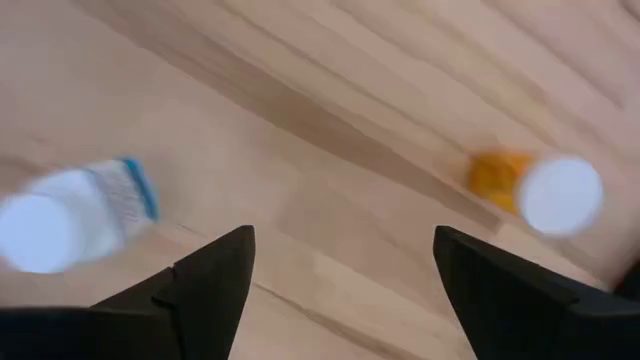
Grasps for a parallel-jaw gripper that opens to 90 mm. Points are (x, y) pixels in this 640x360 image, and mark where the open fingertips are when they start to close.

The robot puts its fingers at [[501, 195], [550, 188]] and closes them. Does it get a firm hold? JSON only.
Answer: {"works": false, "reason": "too_narrow"}

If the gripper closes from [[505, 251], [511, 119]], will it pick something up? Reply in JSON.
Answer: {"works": true}

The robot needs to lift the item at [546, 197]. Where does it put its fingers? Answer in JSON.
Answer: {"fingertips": [[506, 234], [546, 137]]}

